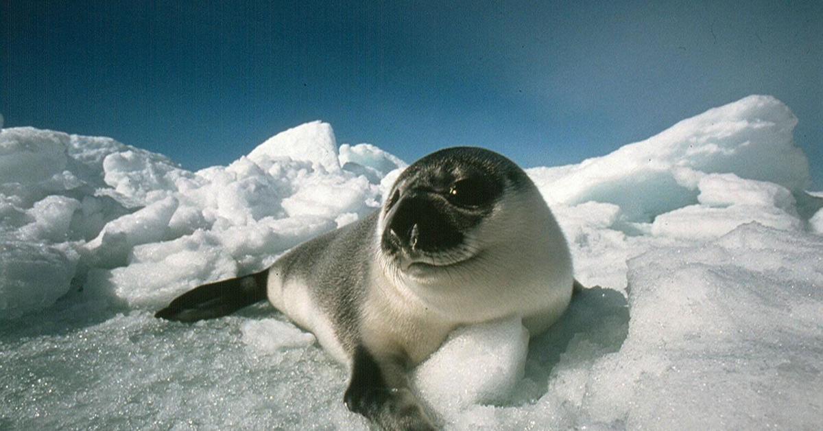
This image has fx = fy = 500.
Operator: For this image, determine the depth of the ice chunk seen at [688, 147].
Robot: about 1.81m
